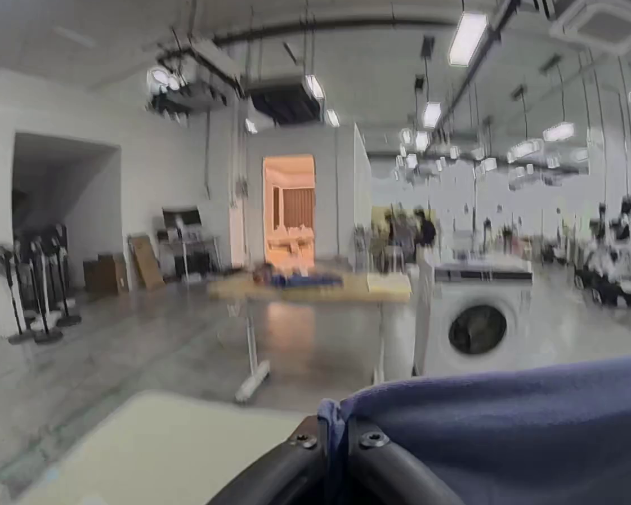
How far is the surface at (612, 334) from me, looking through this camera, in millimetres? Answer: about 2300 mm
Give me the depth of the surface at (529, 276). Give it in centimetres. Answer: about 146.5 cm
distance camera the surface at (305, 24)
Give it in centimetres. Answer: about 361.4 cm
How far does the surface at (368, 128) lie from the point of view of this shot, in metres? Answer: about 8.230 m
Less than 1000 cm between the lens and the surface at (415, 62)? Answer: yes
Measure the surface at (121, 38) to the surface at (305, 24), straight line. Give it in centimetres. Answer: about 461.9 cm
